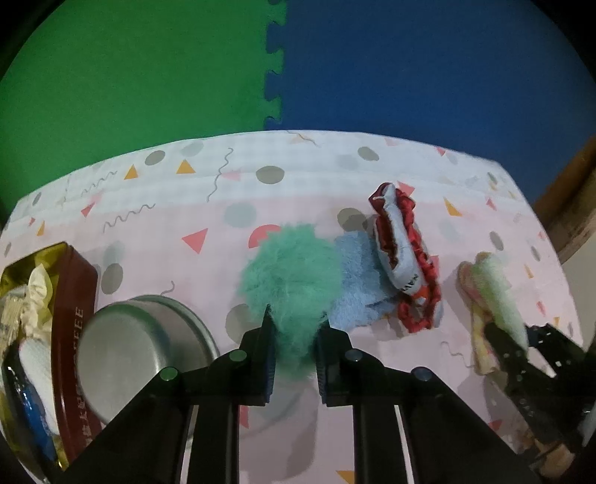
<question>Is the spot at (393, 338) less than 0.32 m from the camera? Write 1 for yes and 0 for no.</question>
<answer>1</answer>
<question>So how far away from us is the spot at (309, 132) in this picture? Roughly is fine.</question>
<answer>0.30 m.</answer>
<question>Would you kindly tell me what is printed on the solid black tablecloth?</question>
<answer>The tablecloth is actually a pale, whitish-pink color, and it is printed with colorful triangles, ovals and squiggles.</answer>
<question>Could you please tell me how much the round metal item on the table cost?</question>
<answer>I'm sorry, but the photo can't show how much the round metal item cost.</answer>
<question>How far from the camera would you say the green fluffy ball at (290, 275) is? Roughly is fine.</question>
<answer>0.12 m.</answer>
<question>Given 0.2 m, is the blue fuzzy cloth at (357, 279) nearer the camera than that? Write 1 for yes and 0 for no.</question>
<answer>1</answer>
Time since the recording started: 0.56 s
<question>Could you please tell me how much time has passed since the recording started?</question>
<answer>It has been 0.56 seconds since the recording started.</answer>
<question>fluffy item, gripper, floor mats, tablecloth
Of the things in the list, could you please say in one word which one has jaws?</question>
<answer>Gripper</answer>
